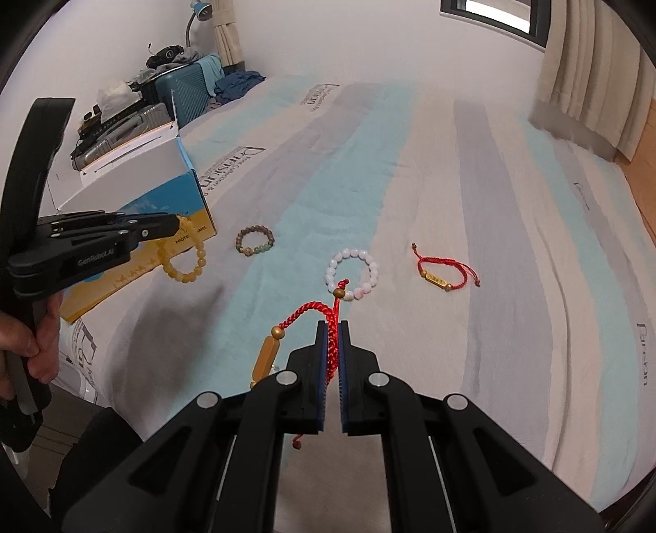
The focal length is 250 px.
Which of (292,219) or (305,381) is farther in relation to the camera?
(292,219)

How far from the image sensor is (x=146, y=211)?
265 mm

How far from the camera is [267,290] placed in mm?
306

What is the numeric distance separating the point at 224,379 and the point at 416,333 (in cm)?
21.8

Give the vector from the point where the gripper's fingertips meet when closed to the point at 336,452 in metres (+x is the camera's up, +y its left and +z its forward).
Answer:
(-0.139, 0.000, 0.062)

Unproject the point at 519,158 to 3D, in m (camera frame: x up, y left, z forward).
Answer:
(0.340, -0.579, 0.580)

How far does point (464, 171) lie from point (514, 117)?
67.3 cm

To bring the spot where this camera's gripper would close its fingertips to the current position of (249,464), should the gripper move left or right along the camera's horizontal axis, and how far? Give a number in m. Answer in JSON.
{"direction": "left", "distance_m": 0.021}

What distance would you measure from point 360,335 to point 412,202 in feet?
0.887

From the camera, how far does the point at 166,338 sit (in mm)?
257

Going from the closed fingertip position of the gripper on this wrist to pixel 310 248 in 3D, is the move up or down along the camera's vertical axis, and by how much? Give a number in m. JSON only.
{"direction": "up", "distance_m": 0.062}

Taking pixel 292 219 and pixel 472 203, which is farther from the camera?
pixel 472 203

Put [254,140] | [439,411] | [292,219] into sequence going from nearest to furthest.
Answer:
[439,411]
[292,219]
[254,140]

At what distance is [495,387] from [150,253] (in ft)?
1.613

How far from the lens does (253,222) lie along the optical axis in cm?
38.7

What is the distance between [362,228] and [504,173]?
46.7cm

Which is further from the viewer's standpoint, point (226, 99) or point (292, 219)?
point (226, 99)

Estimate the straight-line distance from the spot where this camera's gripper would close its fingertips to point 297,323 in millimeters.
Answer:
157

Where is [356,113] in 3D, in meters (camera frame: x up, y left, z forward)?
(0.507, -0.070, 0.723)

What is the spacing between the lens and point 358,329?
272 mm

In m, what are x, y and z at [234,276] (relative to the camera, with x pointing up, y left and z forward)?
(-0.013, 0.135, 0.319)

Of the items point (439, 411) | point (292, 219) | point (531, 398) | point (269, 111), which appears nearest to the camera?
point (439, 411)

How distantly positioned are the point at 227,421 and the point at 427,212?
41.8 cm

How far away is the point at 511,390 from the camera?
0.211 meters

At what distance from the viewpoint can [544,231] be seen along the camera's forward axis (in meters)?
0.383

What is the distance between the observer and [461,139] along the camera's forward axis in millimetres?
622

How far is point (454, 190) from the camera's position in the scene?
1.510 feet
